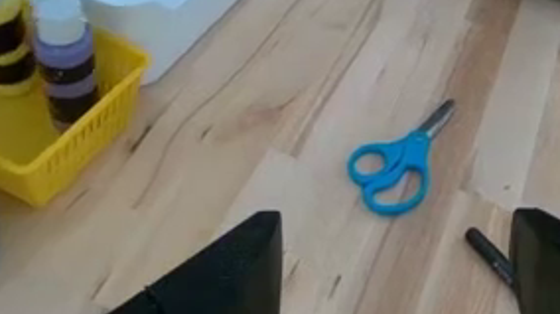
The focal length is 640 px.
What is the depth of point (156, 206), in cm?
40.1
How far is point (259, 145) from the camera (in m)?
0.445
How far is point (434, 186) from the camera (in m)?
0.444
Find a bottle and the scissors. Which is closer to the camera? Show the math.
Bottle: pixel (62, 28), depth ≈ 35.7 cm
Scissors: pixel (405, 155), depth ≈ 45.2 cm
Depths: 35.7 < 45.2
Answer: bottle
